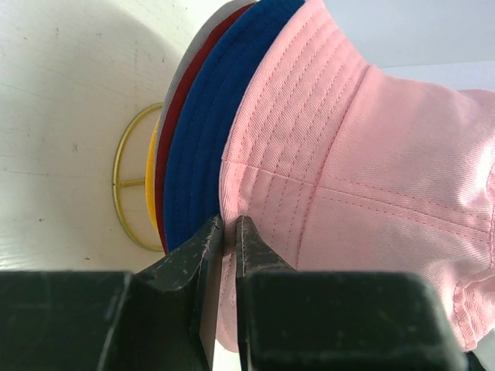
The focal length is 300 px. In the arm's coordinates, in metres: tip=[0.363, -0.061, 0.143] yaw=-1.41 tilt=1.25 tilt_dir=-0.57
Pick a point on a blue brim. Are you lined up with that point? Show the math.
Blue brim: at (191, 201)
Spot straight below the gripper: (66, 204)
Gap right in the picture ≈ -0.007 m, ignoring height (the point only appears right of the landing spot because of the viewpoint)
Gap up in the picture ≈ 0.010 m
Picture right, in the arm's axes = (cos(yaw), sin(yaw)) = (cos(-1.41), sin(-1.41)) = (0.160, -0.987)
Picture up, in the arm's axes = (-sin(yaw), cos(yaw)) = (0.987, 0.160)
Move = gap right × picture right + gap up × picture up = -0.007 × (0.160, -0.987) + 0.010 × (0.987, 0.160) = (0.009, 0.009) m
Goal = tip + move = (0.363, -0.061) + (0.009, 0.009) = (0.372, -0.052) m
Length of the move = √(0.009² + 0.009²) = 0.013 m
Lined up (within 0.02 m)? 0.013 < 0.02, so yes
